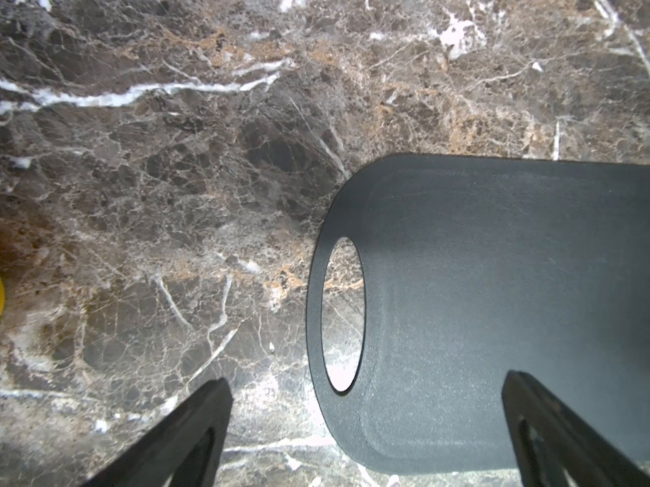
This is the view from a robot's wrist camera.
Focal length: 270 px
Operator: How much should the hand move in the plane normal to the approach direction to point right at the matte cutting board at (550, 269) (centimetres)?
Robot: 14.2 cm right, 2.4 cm down
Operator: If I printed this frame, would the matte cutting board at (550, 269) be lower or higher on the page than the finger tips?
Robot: higher
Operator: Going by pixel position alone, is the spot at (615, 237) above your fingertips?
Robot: yes
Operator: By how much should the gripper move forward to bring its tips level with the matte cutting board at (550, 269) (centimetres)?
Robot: about 10.8 cm
